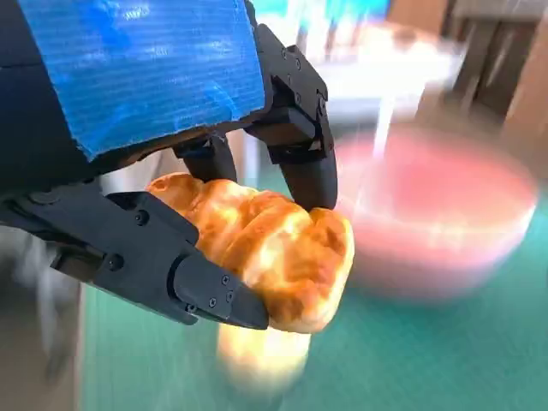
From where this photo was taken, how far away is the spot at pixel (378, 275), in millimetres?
About 317 millimetres.
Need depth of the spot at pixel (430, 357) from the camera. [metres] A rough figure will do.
About 0.27 metres.
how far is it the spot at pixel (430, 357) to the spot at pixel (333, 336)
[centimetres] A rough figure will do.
About 8 centimetres.
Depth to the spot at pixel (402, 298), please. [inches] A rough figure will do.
About 13 inches.
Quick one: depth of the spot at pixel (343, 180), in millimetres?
About 373 millimetres.
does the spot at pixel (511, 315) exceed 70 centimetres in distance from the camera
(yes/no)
No.
